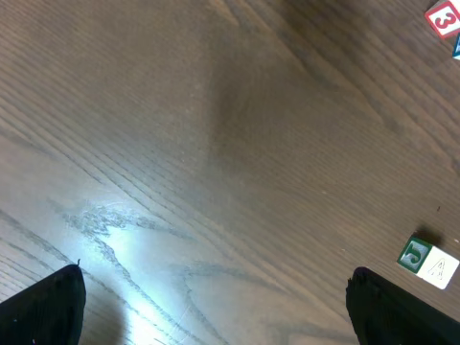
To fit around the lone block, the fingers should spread 2.9 cm.
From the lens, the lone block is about 26.9 cm away.
